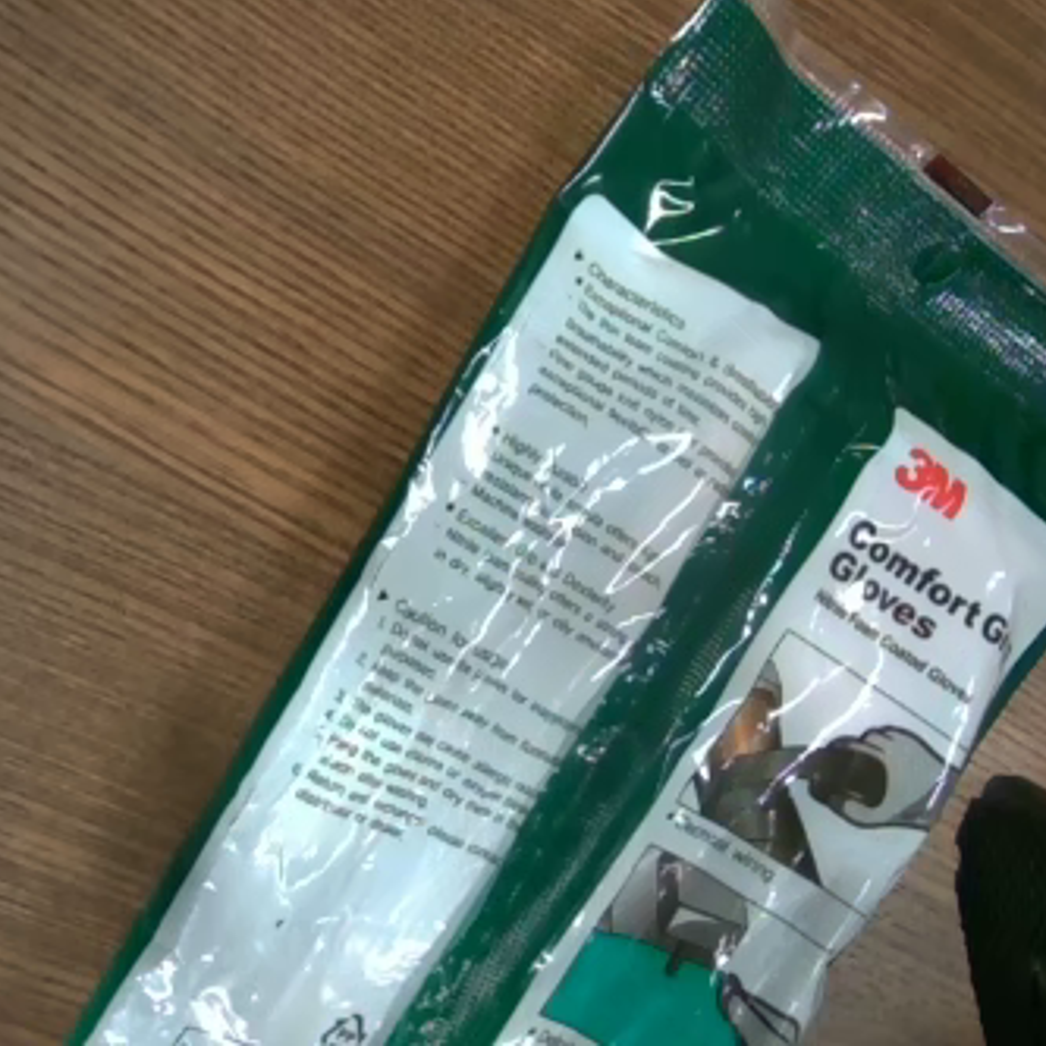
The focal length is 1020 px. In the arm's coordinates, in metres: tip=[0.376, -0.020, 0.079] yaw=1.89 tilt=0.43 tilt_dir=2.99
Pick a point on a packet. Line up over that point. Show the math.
Packet: at (717, 585)
Where the gripper would land: (329, 652)
Offset right in the image ≈ 0.071 m
Offset up in the image ≈ 0.008 m
Image right, in the arm's axes = (cos(yaw), sin(yaw)) = (cos(1.89), sin(1.89)) = (-0.314, 0.949)
Image up, in the arm's axes = (-sin(yaw), cos(yaw)) = (-0.949, -0.314)
Move = offset right × image right + offset up × image up = 0.071 × (-0.314, 0.949) + 0.008 × (-0.949, -0.314) = (-0.030, 0.065) m
Goal = tip + move = (0.376, -0.020) + (-0.030, 0.065) = (0.346, 0.045) m
Distance to move = √((-0.030)² + 0.065²) = 0.072 m
Already lined up (within 0.02 m)? 0.072 ≥ 0.02, so no
